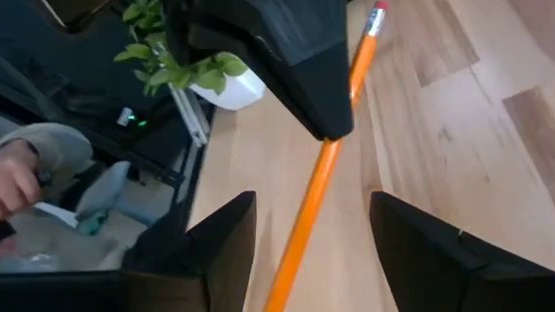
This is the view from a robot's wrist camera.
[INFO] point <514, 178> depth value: 7 inches
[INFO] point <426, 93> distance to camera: 9 inches
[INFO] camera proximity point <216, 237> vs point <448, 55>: point <216, 237>
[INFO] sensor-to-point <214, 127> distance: 17 inches
